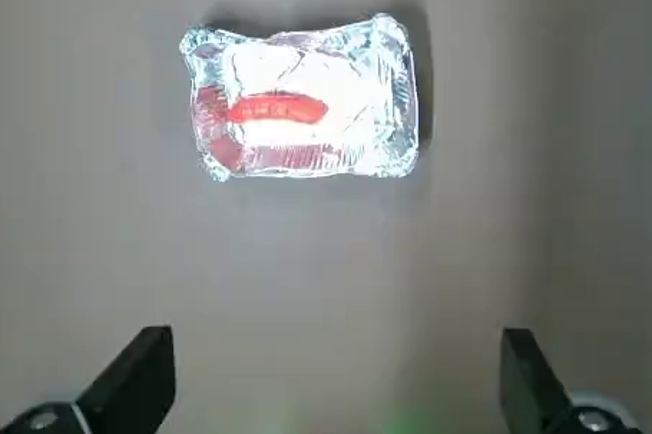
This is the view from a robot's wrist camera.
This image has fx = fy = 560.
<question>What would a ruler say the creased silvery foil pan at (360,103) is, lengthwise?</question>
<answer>8.8 inches</answer>
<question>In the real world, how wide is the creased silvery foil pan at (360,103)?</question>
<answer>5.6 inches</answer>
